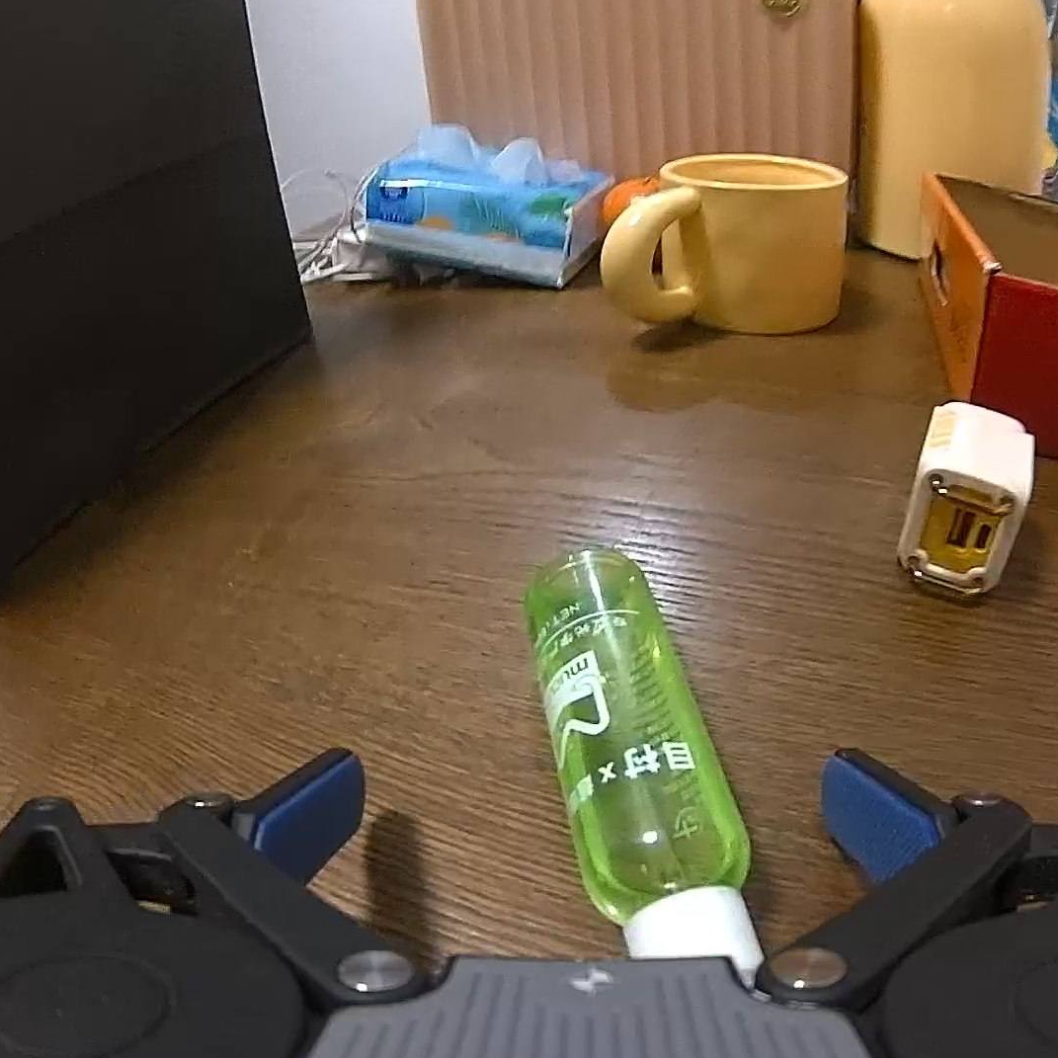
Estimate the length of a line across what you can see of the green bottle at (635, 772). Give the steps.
Actual span: about 3.0 cm
Edge pixels: (562, 790), (715, 754)
Apparent span = sqrt((715 - 562)^2 + (790 - 754)^2) = 157 px
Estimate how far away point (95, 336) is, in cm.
26.2
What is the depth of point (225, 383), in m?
0.34
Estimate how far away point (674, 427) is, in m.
0.28
